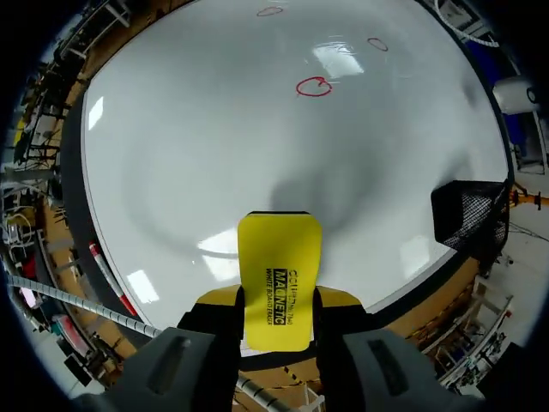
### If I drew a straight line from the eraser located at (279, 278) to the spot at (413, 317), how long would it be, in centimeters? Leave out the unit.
28.1

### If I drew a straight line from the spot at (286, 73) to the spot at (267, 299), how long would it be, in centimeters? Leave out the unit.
20.4

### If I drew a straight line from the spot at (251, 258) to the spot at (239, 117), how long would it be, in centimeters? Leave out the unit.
13.5

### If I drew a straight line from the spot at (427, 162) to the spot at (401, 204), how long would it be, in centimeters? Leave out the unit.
7.1

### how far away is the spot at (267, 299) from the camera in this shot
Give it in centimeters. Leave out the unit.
9.6

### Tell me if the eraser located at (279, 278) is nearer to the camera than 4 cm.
No.

